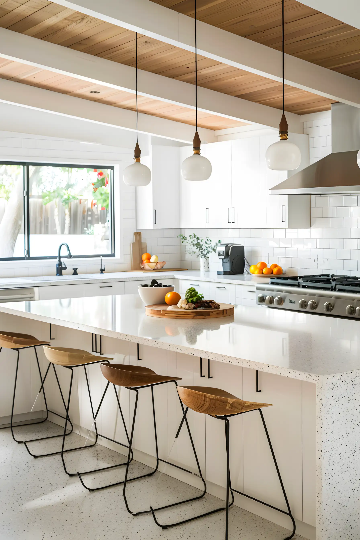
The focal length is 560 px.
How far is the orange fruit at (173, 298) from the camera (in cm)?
377.3
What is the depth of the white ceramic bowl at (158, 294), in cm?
388.7
